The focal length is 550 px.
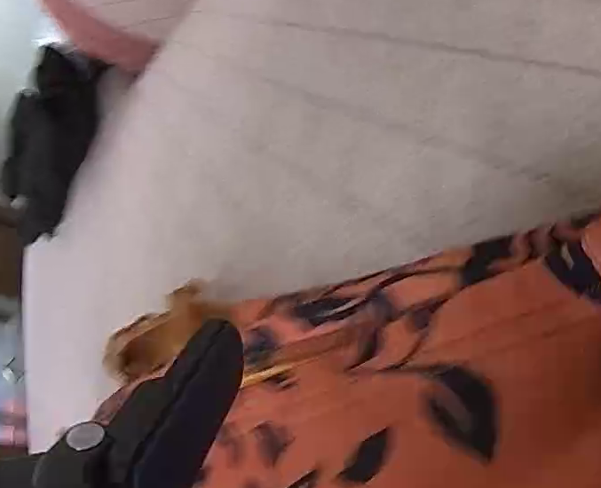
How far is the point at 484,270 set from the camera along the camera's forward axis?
12.5 cm

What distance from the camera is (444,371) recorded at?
0.127 m

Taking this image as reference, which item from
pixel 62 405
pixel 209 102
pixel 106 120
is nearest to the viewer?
pixel 209 102

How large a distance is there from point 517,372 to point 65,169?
1.944 ft

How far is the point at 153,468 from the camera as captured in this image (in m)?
0.080

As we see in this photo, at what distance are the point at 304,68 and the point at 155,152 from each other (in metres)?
0.184

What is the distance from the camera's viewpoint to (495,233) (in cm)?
12.4

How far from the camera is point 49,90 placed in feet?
1.890

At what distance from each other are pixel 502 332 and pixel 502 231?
2.4 centimetres

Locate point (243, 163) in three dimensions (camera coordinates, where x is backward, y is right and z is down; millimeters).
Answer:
(-244, -26, -35)

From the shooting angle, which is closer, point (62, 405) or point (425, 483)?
point (425, 483)

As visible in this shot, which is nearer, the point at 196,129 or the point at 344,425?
the point at 344,425

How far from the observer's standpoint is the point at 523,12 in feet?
0.421

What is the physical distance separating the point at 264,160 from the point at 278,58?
5.2cm

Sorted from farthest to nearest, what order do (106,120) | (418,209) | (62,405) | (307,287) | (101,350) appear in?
(106,120) → (62,405) → (101,350) → (307,287) → (418,209)

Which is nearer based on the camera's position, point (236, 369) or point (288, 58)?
point (236, 369)

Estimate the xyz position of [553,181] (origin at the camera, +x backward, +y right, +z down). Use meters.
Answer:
(-0.114, 0.057, -0.013)

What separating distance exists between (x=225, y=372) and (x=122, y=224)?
1.052 feet

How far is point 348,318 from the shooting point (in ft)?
0.536

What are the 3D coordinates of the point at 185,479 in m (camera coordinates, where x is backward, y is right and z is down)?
(-0.089, -0.022, 0.041)

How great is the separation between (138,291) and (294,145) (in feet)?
0.570

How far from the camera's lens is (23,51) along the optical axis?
92.3cm

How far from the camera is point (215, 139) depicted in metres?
0.279
